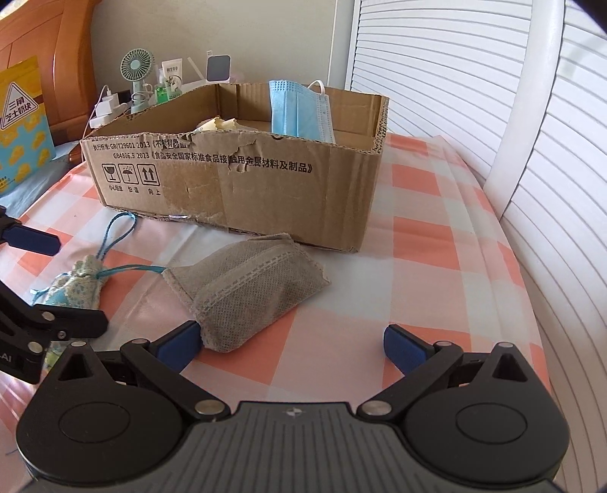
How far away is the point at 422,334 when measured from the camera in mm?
153

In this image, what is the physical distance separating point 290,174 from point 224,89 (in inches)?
11.94

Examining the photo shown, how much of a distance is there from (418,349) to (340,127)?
342 millimetres

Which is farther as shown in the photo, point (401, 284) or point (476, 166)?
point (476, 166)

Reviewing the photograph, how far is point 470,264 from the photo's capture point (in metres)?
0.20

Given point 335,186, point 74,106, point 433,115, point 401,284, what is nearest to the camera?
point 335,186

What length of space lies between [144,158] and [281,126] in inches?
4.58

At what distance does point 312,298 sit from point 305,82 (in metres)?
0.95

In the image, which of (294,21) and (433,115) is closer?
(433,115)

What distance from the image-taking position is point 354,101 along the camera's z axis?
1.082 feet

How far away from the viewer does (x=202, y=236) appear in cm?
21.2

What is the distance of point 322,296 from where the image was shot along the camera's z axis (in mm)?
176

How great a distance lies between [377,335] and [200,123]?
325 mm

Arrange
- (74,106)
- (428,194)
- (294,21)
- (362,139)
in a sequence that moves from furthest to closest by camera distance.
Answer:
(294,21) > (74,106) > (362,139) > (428,194)

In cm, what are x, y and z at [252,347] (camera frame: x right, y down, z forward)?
(-2.3, 4.7, 14.7)

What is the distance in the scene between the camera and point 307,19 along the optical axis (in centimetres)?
69.1

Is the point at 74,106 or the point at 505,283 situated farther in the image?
the point at 74,106

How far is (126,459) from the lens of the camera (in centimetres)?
3.5

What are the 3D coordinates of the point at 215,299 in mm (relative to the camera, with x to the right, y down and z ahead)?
(-42, 21, 144)

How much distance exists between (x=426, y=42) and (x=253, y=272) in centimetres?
58.4

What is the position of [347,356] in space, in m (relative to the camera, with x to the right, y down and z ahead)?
(0.029, 0.052, 0.146)

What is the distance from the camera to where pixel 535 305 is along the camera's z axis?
241 millimetres

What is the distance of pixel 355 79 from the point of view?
30.85 inches
